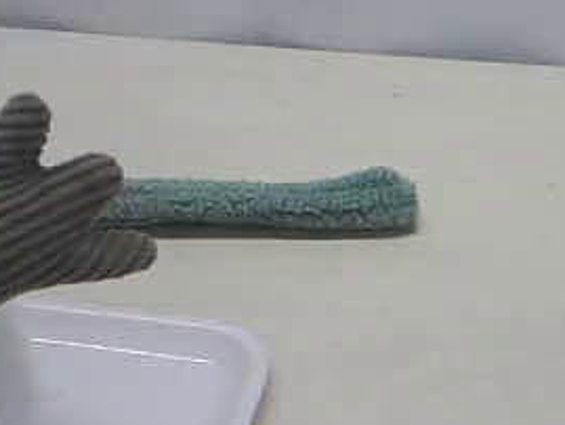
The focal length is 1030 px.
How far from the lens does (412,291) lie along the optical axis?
487 millimetres

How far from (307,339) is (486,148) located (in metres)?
0.213

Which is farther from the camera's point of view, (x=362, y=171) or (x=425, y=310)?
(x=362, y=171)

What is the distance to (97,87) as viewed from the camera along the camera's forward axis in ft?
2.194

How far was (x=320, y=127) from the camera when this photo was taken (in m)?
0.629

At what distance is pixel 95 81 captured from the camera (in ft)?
2.223

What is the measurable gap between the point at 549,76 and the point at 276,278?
0.305 metres

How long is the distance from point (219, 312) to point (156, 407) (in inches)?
2.69

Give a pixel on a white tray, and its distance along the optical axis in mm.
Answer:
(156,381), 429 mm

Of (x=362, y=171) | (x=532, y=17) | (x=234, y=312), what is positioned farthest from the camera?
(x=532, y=17)

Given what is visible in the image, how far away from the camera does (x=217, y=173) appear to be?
580 millimetres

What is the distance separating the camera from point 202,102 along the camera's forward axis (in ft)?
2.149

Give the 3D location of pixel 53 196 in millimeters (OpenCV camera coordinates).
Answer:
(-62, -4, 295)

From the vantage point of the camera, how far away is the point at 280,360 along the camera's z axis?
443 millimetres

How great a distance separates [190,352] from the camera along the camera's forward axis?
0.442 m

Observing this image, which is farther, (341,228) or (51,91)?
(51,91)

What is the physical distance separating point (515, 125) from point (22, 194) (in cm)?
41.0

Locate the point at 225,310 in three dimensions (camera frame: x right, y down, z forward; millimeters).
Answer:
(-26, 44, 474)
